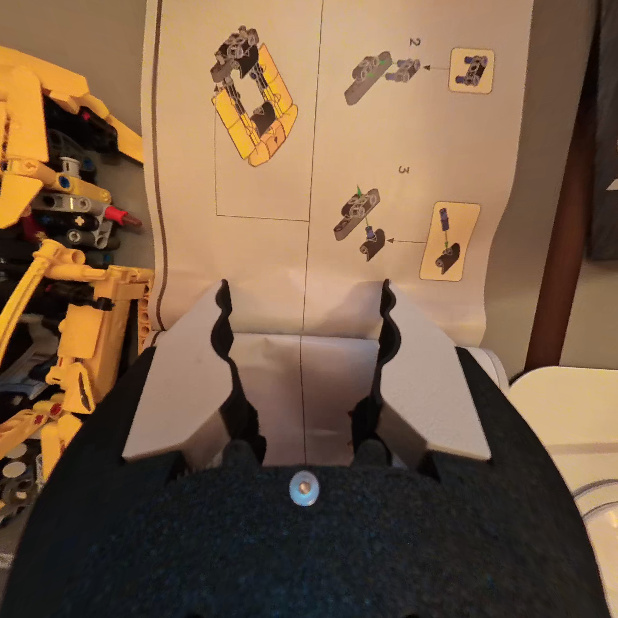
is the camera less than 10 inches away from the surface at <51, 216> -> yes
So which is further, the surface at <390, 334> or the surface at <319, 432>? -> the surface at <319, 432>
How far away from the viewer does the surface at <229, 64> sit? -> about 5.3 inches
